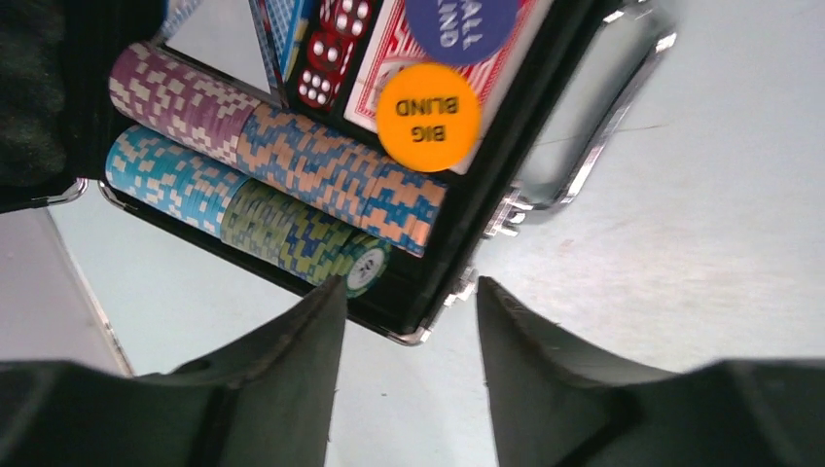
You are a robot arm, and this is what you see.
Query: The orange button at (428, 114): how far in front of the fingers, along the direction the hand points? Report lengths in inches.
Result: Approx. 3.2 in
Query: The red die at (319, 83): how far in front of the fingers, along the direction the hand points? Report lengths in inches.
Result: Approx. 3.9 in
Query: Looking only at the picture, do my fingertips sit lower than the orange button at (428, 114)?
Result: Yep
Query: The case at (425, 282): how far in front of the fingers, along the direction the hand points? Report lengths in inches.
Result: Approx. 1.5 in
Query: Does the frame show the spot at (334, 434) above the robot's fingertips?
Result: Nope
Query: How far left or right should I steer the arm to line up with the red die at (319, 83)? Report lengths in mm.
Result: Left: 43 mm
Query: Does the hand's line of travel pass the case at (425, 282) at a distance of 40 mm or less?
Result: Nope
